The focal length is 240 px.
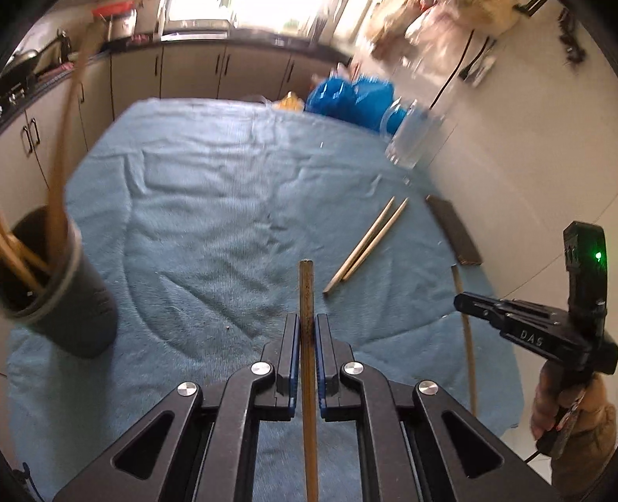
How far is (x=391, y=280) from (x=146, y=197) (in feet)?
1.026

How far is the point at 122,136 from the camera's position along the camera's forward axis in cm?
27.8

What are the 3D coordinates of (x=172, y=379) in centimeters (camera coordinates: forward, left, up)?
(14.4, 10.6, -9.8)

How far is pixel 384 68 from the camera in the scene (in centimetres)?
79.6

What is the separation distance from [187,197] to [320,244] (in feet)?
0.550

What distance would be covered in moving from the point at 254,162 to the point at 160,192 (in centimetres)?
14.3

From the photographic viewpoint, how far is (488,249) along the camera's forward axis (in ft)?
1.513

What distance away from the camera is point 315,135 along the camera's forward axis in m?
0.441

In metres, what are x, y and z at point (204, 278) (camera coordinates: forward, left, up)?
(0.204, 0.095, -0.025)

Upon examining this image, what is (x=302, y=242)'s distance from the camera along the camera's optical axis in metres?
0.268

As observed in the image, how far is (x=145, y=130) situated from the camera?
0.303 metres

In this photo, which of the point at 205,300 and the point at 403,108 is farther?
the point at 403,108

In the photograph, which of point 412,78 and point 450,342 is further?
point 412,78

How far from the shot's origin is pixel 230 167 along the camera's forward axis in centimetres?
30.4

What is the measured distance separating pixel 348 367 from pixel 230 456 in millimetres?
50

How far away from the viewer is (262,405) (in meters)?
0.063

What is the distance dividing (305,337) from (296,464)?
0.125m

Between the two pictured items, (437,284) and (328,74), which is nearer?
(437,284)

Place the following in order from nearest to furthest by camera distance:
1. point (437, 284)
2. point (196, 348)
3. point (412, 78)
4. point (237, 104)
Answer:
point (196, 348) < point (437, 284) < point (237, 104) < point (412, 78)

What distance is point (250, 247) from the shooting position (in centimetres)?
24.1

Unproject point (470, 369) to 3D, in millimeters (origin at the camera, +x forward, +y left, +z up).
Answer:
(234, -213, -154)

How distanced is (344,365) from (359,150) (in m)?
0.471

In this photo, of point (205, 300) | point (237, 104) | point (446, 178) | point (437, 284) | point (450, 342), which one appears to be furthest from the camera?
point (446, 178)
